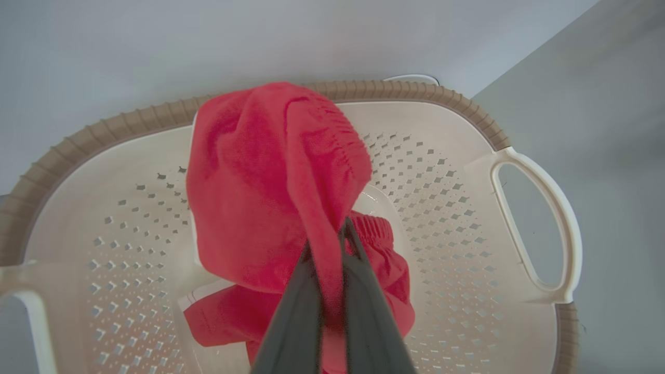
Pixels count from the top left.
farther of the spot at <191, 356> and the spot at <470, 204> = the spot at <191, 356>
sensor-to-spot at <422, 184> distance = 21.4 cm
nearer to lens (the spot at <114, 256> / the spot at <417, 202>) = the spot at <114, 256>
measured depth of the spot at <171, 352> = 20.7 cm
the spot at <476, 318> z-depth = 19.4 cm
